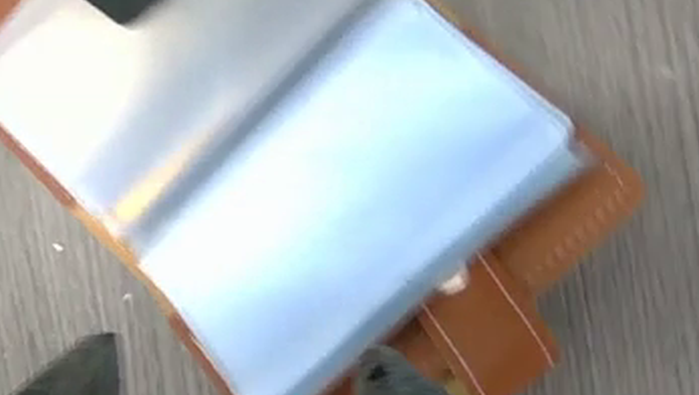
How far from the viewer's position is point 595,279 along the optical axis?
0.23m

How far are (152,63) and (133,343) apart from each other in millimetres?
75

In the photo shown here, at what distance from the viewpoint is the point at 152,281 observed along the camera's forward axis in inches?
8.52

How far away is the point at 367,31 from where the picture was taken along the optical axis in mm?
212

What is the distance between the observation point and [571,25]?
0.23 meters

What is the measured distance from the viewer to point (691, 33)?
224mm

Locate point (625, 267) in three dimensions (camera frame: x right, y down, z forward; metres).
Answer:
(0.068, 0.018, 0.226)

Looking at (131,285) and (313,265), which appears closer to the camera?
(313,265)

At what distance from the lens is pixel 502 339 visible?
0.20m

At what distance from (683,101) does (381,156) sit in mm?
77

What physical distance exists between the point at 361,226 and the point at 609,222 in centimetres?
5.8

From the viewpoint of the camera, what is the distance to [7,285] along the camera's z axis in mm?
232

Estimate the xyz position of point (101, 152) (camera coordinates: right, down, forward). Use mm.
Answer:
(-63, -11, 217)

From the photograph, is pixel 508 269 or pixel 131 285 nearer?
pixel 508 269

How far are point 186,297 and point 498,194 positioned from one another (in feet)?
0.26

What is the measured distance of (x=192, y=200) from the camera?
215 mm

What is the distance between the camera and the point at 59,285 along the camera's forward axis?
0.23 metres

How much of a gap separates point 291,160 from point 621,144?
8.2 cm

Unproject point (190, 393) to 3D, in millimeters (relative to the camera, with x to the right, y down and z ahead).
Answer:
(-43, 53, 230)

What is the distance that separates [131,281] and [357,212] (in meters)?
0.07
